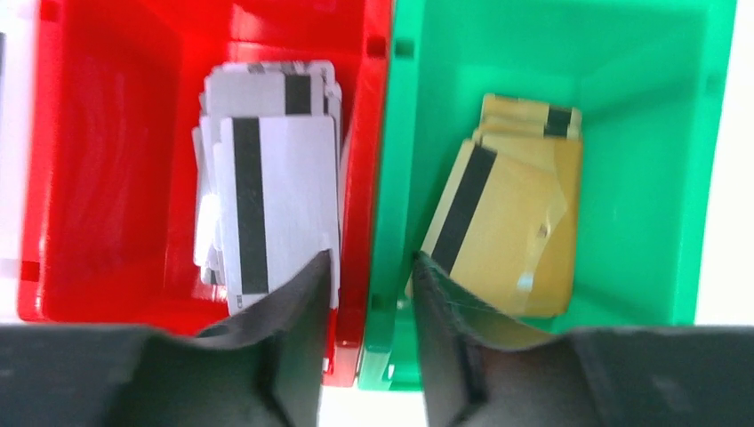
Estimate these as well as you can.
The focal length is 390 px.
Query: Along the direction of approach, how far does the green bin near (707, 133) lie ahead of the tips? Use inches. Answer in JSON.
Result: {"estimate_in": 1.2}
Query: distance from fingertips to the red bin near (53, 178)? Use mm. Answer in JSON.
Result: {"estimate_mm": 120}
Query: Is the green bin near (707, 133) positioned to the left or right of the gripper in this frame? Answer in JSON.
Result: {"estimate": "right"}
